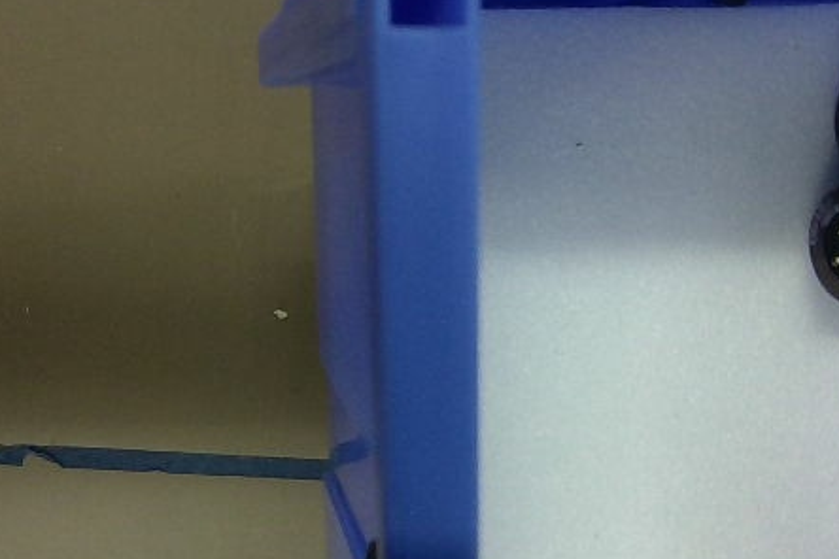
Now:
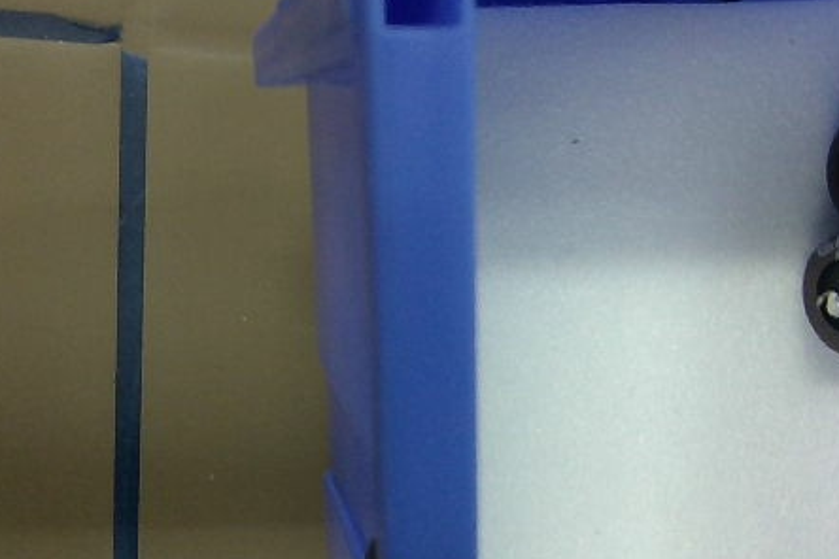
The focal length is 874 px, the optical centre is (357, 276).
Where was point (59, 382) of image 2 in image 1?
out of view
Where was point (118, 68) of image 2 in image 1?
out of view
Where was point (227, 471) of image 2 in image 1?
[43, 303]
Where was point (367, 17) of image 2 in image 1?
moved
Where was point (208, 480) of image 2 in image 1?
[24, 312]
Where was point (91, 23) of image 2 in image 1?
out of view
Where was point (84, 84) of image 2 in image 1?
out of view
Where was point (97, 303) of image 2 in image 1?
out of view
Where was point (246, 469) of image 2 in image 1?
[63, 302]
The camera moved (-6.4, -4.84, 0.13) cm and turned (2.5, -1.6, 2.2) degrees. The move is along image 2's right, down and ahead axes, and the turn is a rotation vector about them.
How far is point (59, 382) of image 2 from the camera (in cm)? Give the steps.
Match in image 1: out of view, so can't triangulate
Estimated depth ≈ 34.9 cm
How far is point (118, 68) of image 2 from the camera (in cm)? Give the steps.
Match in image 1: out of view, so can't triangulate
Estimated depth ≈ 33.3 cm
